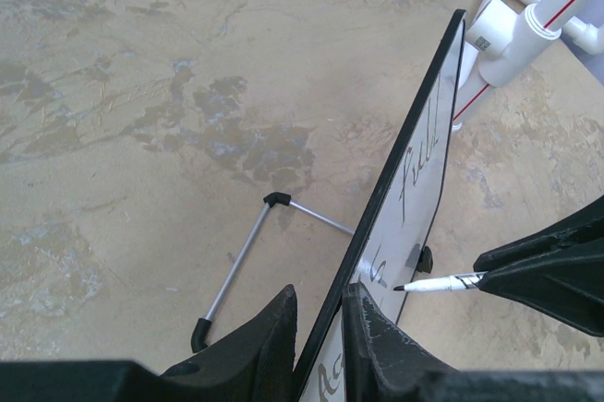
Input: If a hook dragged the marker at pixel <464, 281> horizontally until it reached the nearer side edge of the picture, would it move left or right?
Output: right
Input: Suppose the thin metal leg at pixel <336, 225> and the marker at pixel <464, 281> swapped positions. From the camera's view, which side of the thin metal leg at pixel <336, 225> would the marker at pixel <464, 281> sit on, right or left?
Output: left
